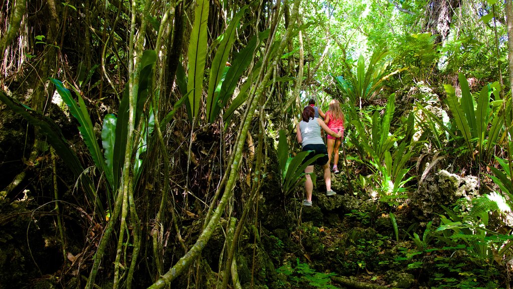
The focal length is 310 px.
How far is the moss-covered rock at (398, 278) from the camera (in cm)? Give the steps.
Edge pixels: (385, 279), (414, 280)
Real size ≈ 20.5 cm
Apparent size = √((414 - 385)² + (280 - 279)²) = 29 px
Distance from the camera = focal length × real size / apparent size = 310 × 20.5 / 29 = 219.1 cm
